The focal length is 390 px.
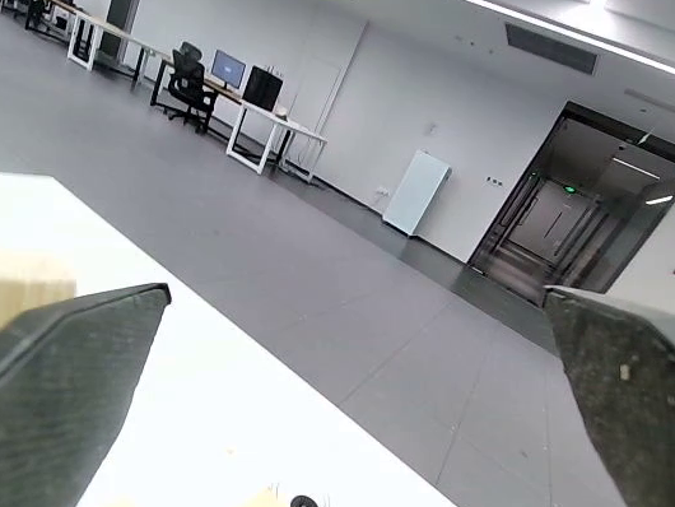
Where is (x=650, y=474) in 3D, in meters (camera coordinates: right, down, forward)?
(0.050, 0.035, 0.058)

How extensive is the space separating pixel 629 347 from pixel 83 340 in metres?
0.093

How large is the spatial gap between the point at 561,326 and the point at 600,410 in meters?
0.020

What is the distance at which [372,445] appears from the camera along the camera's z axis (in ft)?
1.492

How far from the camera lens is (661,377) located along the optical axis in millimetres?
56

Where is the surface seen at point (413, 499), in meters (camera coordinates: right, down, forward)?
(0.082, 0.268, 0.406)

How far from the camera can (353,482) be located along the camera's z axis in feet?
1.298

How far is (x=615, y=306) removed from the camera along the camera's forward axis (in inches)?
2.70

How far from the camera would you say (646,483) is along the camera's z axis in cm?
5.8

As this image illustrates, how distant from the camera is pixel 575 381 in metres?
0.078

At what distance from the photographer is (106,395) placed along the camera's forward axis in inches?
2.94

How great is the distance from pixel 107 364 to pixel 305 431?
399mm

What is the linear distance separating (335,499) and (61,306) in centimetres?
38.2

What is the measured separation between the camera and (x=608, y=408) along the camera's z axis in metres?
0.068

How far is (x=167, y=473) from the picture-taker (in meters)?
0.327

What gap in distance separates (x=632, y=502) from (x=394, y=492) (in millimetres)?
406

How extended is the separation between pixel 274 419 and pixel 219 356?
11.0 centimetres

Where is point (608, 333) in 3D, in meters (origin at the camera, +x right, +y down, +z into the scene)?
(0.050, 0.015, 0.068)
